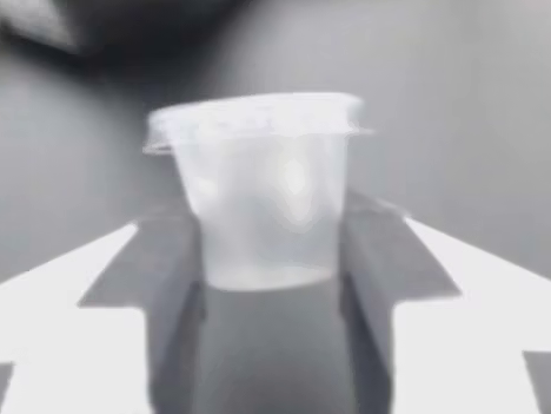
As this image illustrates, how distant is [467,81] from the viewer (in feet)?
1.381

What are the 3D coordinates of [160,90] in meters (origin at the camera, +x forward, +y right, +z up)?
(0.463, -0.071, 0.072)

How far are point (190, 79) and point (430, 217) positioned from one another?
0.595 ft

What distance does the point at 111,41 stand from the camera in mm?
483

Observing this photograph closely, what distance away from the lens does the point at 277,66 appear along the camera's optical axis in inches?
18.10

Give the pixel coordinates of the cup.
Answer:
[258,189]

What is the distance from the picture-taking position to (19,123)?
46.6cm

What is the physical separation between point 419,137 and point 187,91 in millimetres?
146

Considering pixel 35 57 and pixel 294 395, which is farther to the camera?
pixel 35 57

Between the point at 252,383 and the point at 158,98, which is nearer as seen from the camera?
the point at 252,383

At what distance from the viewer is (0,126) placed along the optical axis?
467 mm

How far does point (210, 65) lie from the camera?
18.54 inches

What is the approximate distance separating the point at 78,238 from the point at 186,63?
143 millimetres

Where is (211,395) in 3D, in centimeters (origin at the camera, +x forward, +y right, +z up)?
(33.3, -2.8, -8.2)

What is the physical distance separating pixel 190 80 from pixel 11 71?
13.0 centimetres

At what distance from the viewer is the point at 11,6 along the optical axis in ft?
1.667

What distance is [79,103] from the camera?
1.539 feet
